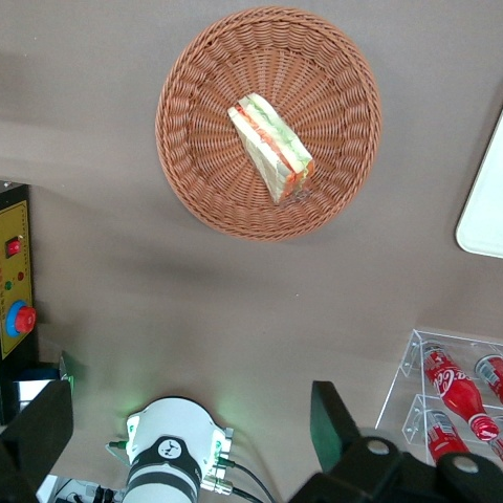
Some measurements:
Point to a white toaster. The camera can't see the white toaster from here.
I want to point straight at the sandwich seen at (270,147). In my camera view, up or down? up
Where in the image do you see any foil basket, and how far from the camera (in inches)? I can't see the foil basket here.
